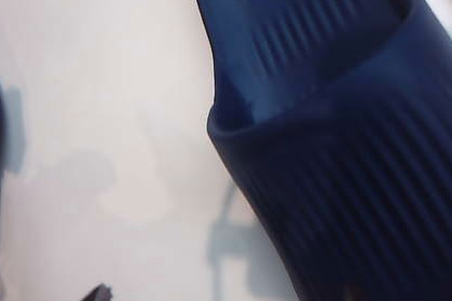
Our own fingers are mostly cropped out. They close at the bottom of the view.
Give the lateral move that would center the gripper on the slipper at pixel 392,187. -> 4.6 cm right
How far forward of the tool tip is the slipper at pixel 392,187, along the tool axis? -> 6.1 cm
